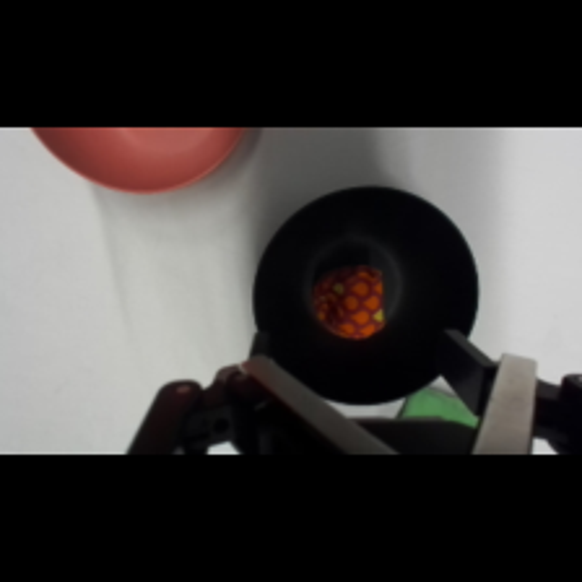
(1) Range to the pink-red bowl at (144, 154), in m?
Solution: 0.279 m
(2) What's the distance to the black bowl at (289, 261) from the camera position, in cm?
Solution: 27.7 cm
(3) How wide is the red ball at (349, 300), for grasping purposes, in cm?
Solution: 6.3 cm
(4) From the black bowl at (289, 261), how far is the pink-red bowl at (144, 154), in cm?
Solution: 16.0 cm
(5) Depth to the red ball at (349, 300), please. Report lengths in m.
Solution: 0.281 m
